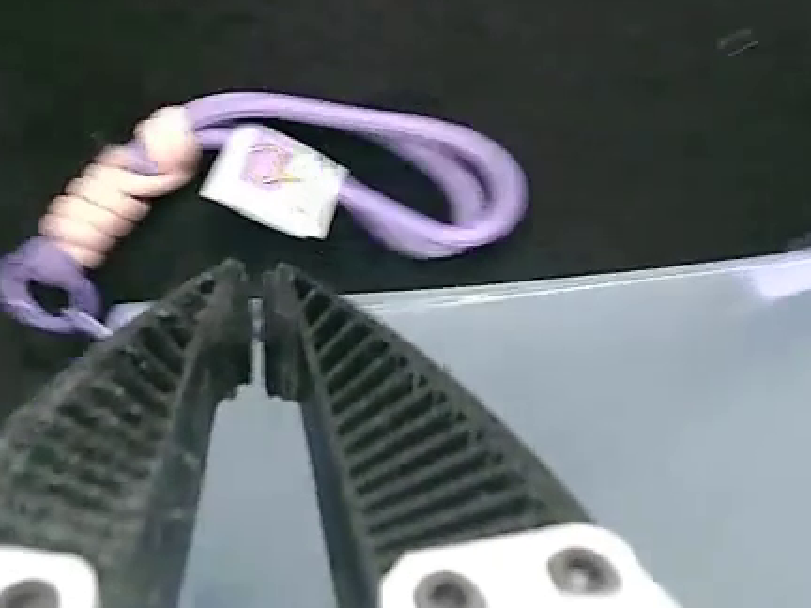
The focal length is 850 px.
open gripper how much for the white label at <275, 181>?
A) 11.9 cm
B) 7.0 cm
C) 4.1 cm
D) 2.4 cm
D) 2.4 cm
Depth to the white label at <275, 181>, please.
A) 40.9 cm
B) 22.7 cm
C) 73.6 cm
B) 22.7 cm
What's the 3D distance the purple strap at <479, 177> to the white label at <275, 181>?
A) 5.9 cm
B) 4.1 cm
A) 5.9 cm
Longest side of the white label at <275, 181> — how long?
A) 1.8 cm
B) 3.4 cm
B) 3.4 cm
